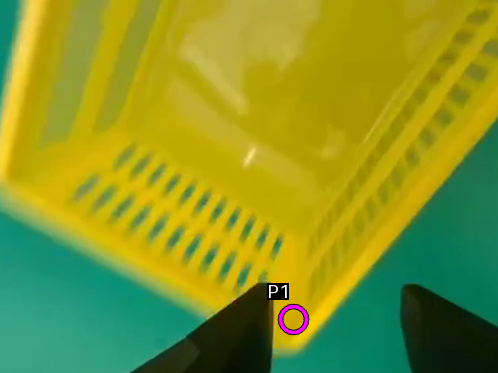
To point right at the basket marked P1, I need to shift 1.4 cm to the left and 3.0 cm down.
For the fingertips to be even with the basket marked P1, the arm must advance 4.3 cm.
